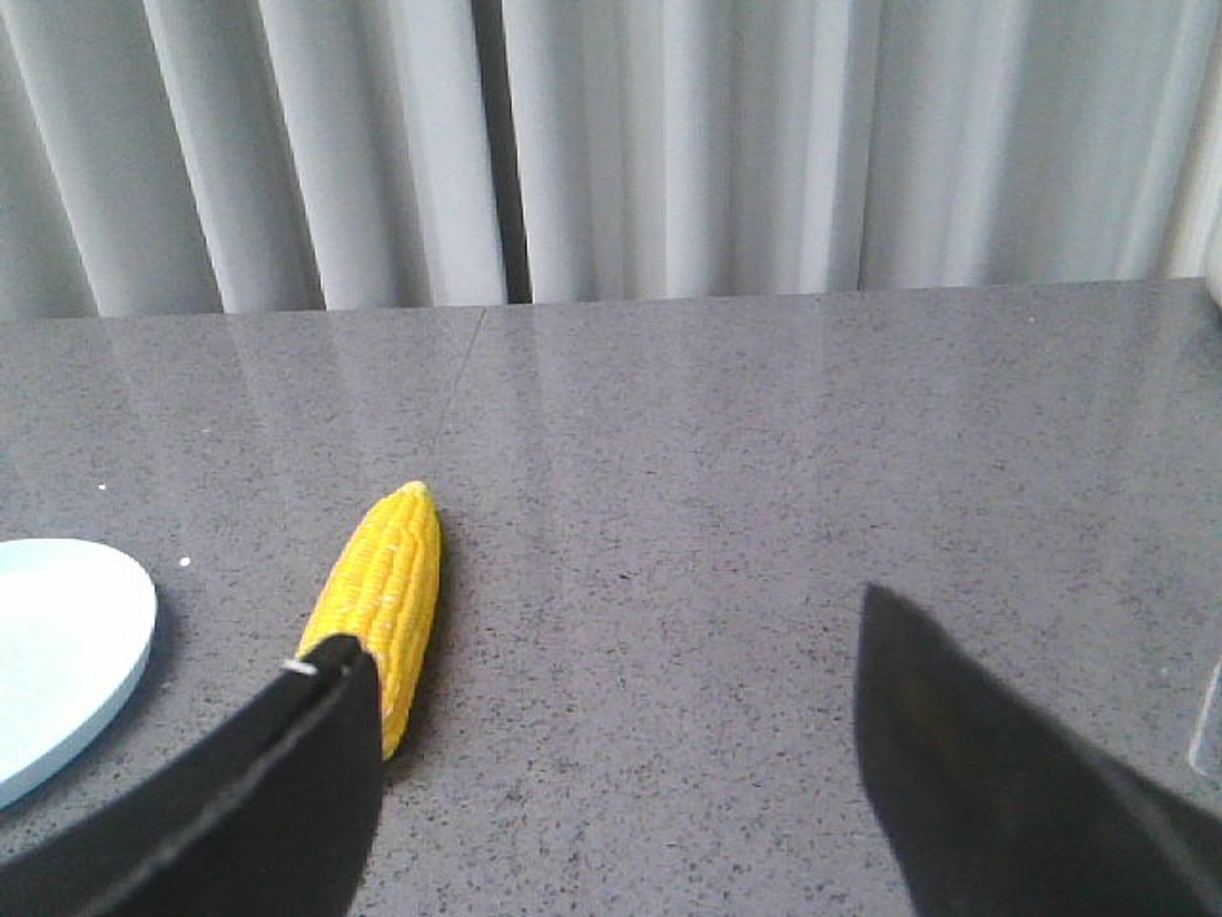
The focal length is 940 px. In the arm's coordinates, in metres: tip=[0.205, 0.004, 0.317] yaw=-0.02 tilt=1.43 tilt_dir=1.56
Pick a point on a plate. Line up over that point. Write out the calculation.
Plate: pixel (79, 602)
Going straight down, the gripper lands: below the image
Gap right in the image ≈ -0.281 m
Gap up in the image ≈ 0.278 m
Image right, in the arm's axes = (cos(yaw), sin(yaw)) = (cos(-0.02), sin(-0.02)) = (1.000, -0.020)
Image up, in the arm's axes = (-sin(yaw), cos(yaw)) = (0.020, 1.000)
Move = gap right × image right + gap up × image up = -0.281 × (1.000, -0.020) + 0.278 × (0.020, 1.000) = (-0.275, 0.284) m
Goal = tip + move = (0.205, 0.004) + (-0.275, 0.284) = (-0.070, 0.288) m
Distance to move = √((-0.275)² + 0.284²) = 0.395 m
Lined up before the move (within 0.02 m)? 0.395 ≥ 0.02, so no
